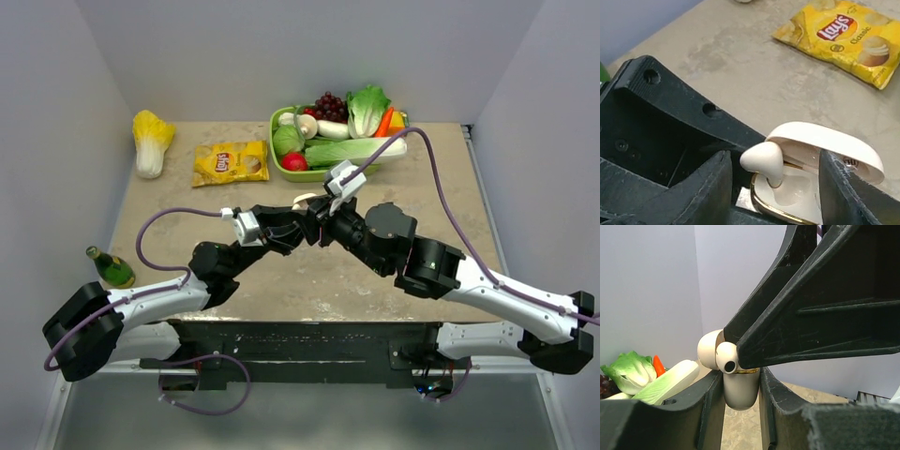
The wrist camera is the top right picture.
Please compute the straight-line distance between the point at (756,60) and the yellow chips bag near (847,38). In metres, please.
~0.172 m
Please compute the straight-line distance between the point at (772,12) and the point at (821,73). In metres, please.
~0.196 m
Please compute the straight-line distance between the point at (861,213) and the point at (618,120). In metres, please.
~0.127 m
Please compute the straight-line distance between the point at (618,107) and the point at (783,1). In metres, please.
~0.648 m
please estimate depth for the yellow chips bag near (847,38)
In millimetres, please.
Its depth is about 637 mm.
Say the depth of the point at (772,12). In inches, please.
Estimated at 29.3 in.
